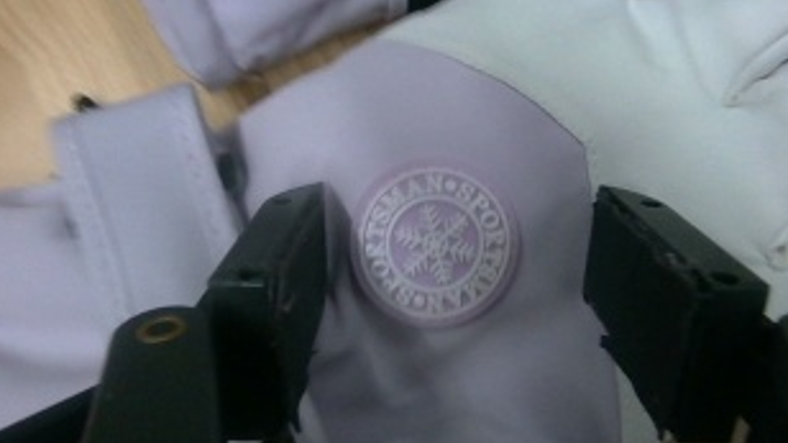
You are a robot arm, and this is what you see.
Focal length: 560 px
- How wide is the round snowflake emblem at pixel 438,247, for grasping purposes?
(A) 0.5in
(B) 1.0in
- B
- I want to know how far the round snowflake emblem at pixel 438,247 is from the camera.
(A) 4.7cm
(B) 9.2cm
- B
